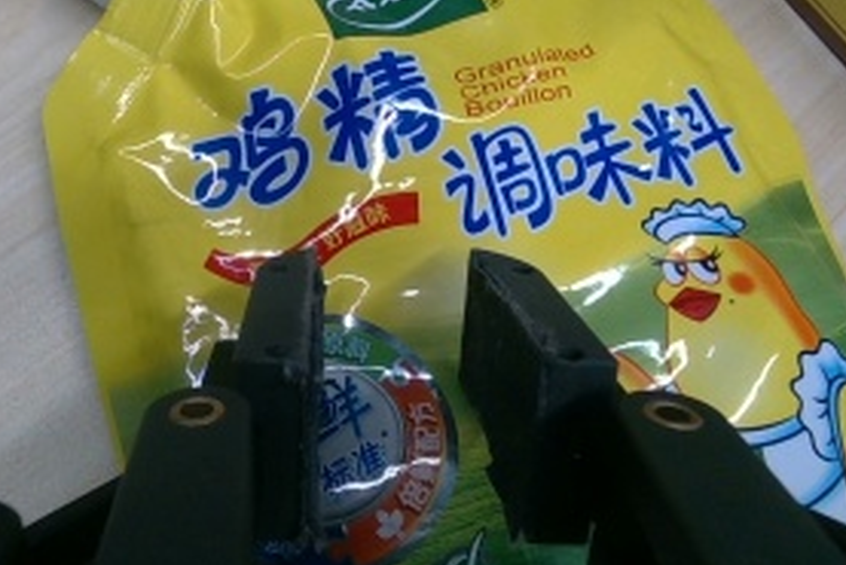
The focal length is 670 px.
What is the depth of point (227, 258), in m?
0.12
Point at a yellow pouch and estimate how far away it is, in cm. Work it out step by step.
Position in the image: (392, 83)
Edge pixels: (92, 349), (799, 145)
Span in the image = sqrt((799 - 92)^2 + (349 - 145)^2) = 736 px
Physical span ≈ 14.7 cm
Depth = focal length * physical span / span in the image = 670 * 14.7 / 736 = 13.4 cm
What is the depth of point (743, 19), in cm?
16.9
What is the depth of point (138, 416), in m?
0.10
